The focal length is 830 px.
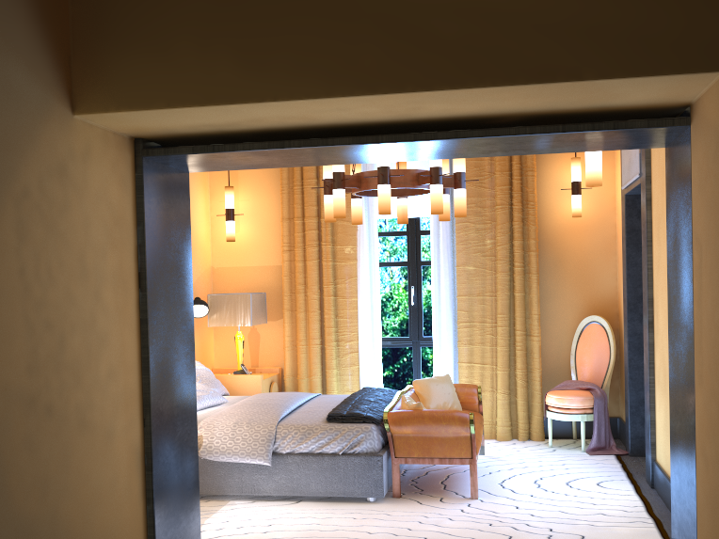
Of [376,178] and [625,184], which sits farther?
[625,184]

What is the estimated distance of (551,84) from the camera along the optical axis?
3.09m

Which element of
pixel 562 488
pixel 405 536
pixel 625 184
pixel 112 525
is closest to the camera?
pixel 112 525

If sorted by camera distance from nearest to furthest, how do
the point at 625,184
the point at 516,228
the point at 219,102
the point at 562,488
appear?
the point at 219,102 < the point at 562,488 < the point at 625,184 < the point at 516,228

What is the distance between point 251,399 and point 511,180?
312 cm

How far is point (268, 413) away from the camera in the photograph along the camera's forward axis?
594 cm

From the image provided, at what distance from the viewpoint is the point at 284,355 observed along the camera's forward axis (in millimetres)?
7988

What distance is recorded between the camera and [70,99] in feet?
11.1

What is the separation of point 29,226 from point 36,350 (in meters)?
0.46

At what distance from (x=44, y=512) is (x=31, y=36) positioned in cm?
177

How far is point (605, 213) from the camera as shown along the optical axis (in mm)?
7674

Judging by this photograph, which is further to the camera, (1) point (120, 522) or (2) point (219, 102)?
(1) point (120, 522)

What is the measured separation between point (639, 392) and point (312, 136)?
4108mm

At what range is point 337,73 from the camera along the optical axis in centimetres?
322

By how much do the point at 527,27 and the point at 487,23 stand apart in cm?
15

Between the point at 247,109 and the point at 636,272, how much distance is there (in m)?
4.45

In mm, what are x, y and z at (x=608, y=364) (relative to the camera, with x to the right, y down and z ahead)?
(2202, 841, 7342)

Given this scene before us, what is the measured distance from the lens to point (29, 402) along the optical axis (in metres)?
3.01

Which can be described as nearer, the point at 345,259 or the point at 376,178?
the point at 376,178

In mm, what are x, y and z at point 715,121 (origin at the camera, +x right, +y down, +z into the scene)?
(1311, -543, 3094)

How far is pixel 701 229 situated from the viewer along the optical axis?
334 cm

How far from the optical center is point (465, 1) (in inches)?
123

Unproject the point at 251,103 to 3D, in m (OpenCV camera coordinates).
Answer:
(-0.42, -0.65, 3.28)
